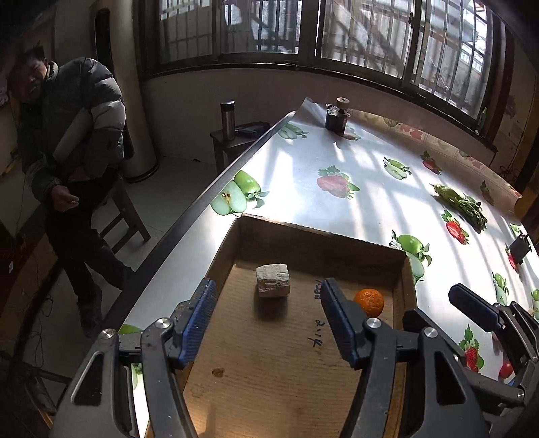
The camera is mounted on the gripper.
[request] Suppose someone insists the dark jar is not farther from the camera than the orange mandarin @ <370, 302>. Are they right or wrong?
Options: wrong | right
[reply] wrong
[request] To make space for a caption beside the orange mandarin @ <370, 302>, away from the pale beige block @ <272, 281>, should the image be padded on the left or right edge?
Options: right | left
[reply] right
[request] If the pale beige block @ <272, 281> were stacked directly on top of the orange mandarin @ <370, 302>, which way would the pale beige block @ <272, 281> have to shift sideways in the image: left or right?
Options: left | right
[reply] right
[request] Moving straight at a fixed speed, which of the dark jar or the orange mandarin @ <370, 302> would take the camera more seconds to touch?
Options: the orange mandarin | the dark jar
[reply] the dark jar
